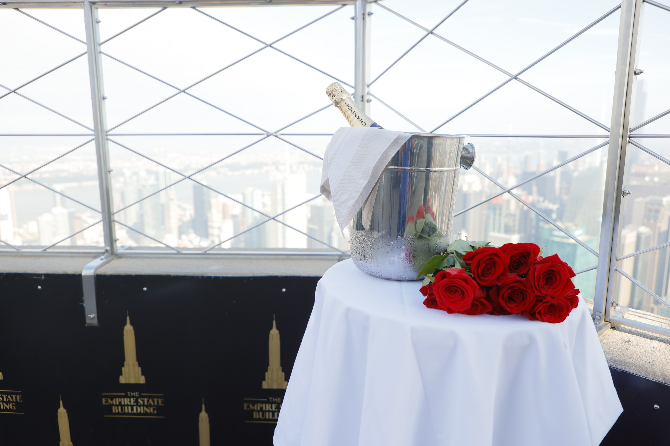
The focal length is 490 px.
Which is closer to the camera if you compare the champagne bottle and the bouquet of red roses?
bouquet of red roses

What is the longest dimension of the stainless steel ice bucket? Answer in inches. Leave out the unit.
9.2

